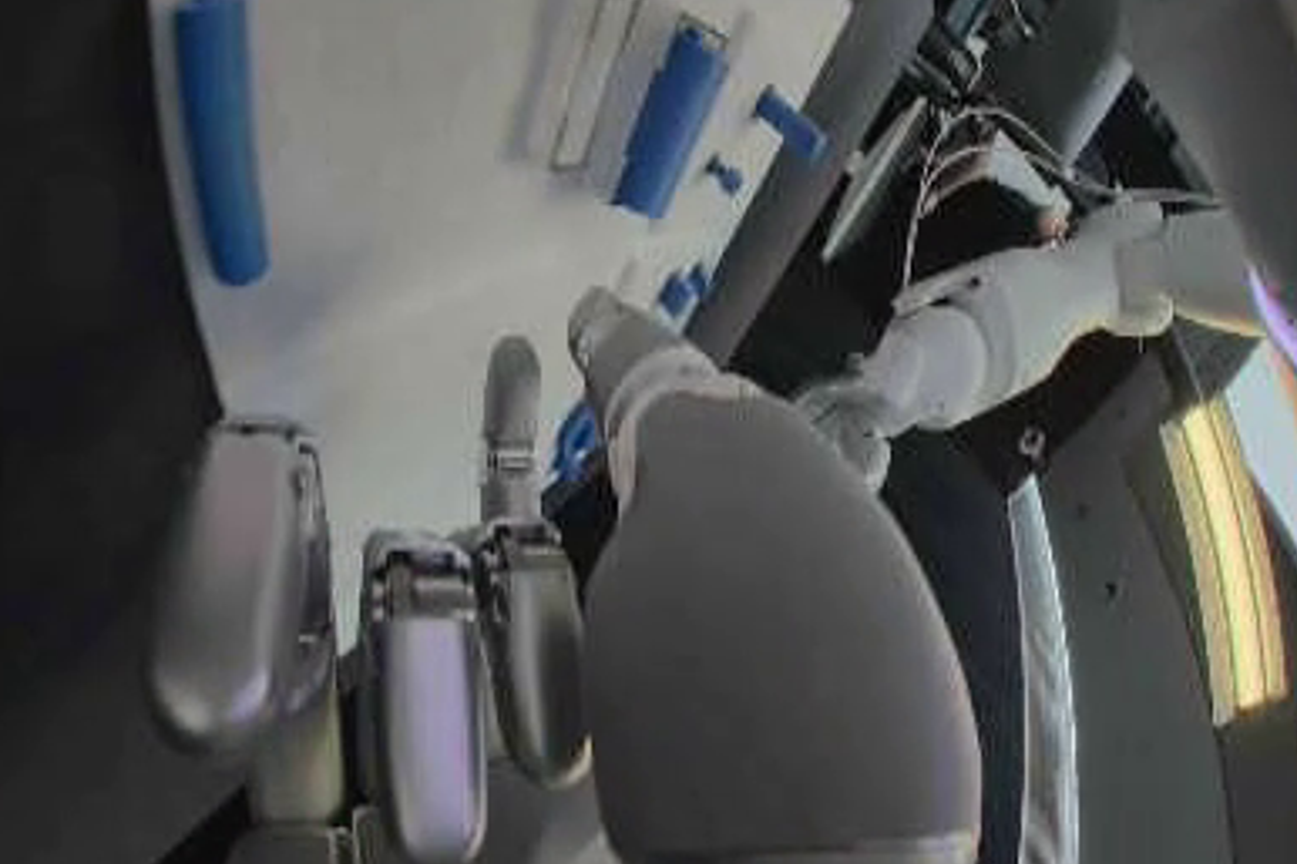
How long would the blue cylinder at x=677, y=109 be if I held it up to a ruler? 6.0 centimeters
